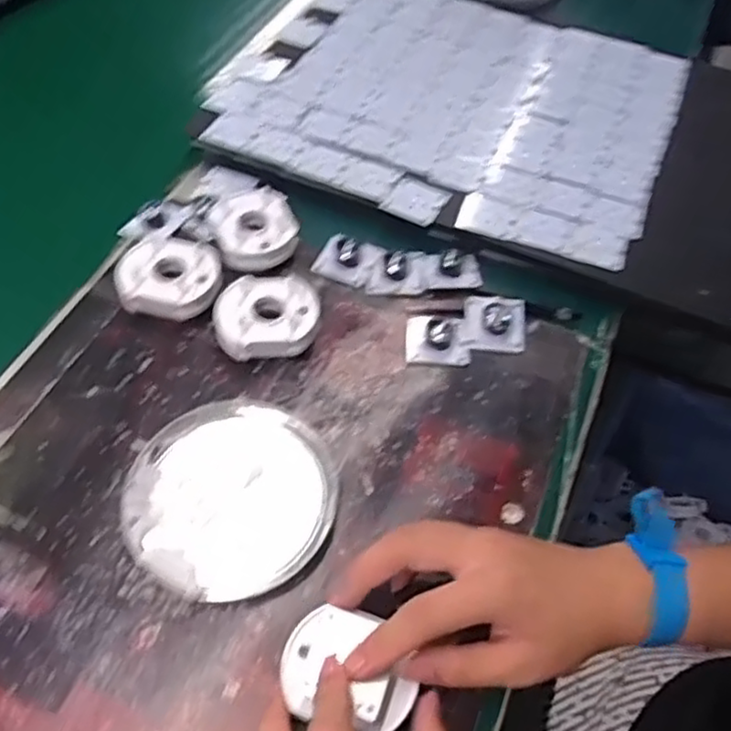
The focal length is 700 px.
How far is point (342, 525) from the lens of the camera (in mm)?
440

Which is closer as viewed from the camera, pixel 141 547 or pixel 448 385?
pixel 141 547

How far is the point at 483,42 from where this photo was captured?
2.420ft

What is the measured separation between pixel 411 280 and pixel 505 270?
8.1cm

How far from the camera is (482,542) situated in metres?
0.376

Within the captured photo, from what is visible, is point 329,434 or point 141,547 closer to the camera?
point 141,547

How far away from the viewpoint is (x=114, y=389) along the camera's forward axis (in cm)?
48.8

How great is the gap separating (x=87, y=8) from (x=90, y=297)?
453 millimetres

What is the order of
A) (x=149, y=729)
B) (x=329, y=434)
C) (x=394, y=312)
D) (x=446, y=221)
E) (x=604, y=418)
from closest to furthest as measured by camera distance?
1. (x=149, y=729)
2. (x=329, y=434)
3. (x=394, y=312)
4. (x=446, y=221)
5. (x=604, y=418)

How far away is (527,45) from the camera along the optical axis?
2.396 feet

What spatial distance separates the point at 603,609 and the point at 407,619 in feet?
0.345

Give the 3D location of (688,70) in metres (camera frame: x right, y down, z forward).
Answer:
(0.331, -0.302, 0.716)

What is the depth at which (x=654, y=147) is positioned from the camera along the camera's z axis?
0.644 metres

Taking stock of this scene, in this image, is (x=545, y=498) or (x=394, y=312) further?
(x=394, y=312)

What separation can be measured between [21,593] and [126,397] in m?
0.139

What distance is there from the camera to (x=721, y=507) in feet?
3.849

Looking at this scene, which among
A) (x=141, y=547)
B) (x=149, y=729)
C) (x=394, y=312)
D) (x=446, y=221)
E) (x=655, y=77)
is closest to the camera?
(x=149, y=729)

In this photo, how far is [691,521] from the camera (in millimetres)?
1176

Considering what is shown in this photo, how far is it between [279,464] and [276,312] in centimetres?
11.7

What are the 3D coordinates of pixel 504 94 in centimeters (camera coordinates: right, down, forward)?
(13.5, -26.3, 67.9)

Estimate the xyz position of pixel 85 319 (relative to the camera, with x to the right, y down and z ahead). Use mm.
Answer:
(-211, -35, 526)

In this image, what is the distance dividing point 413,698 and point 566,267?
340 mm

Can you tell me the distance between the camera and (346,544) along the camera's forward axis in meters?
0.433
